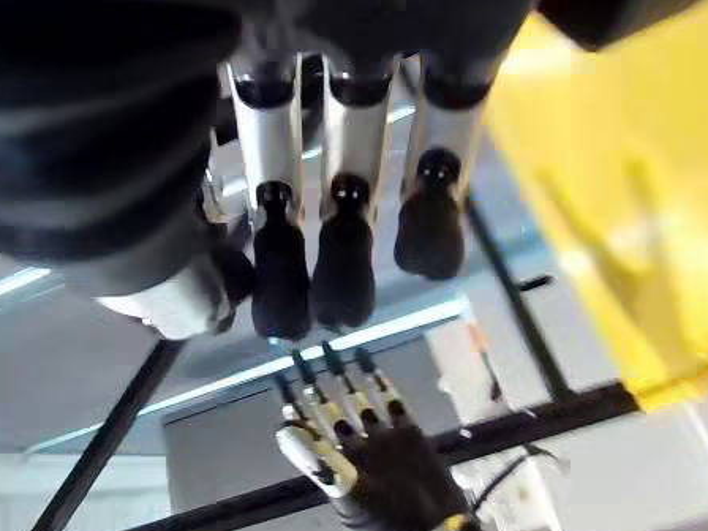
viewer distance to the surface at column 370, row 143 (centimeters)	12.3
camera depth of the surface at column 237, row 253 (centimeters)	10.5
camera depth of the surface at column 474, row 5 (centimeters)	7.5
the surface at column 193, row 131 distance from viewpoint (centimeters)	6.2
camera range to the surface at column 131, row 275 (centimeters)	6.7
the surface at column 171, row 218 distance from lens (centimeters)	6.5
